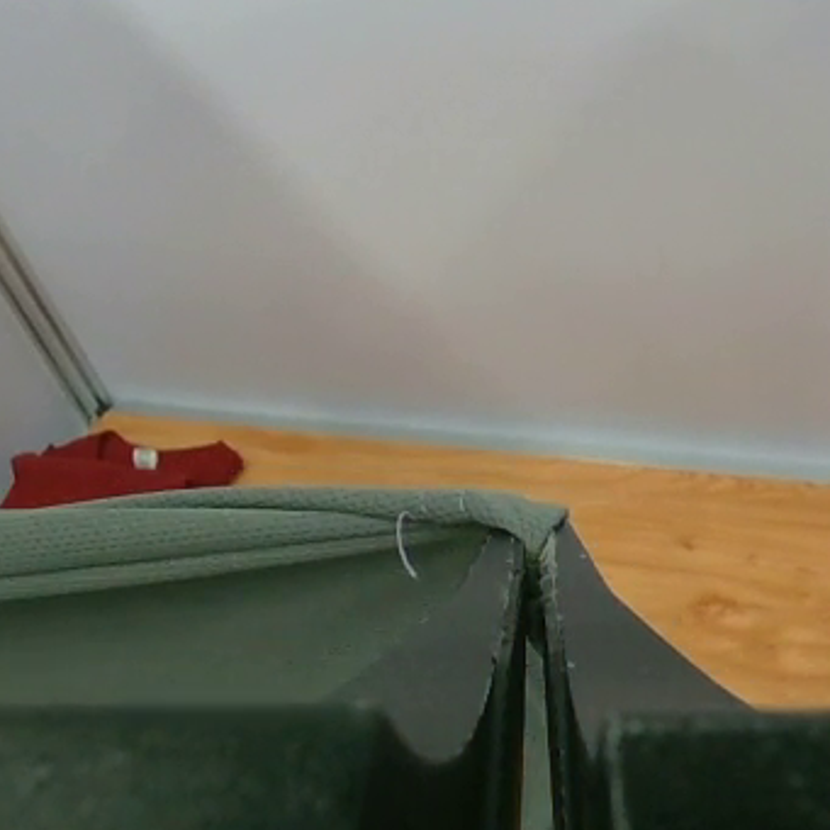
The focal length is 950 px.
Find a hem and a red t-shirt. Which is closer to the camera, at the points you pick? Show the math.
Hem: at (142, 539), depth: about 18.2 cm
Red t-shirt: at (118, 468), depth: about 98.3 cm
Comparison: 18.2 < 98.3
Closer: hem
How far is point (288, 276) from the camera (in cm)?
91.6
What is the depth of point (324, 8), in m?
0.713
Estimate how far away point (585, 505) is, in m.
0.874
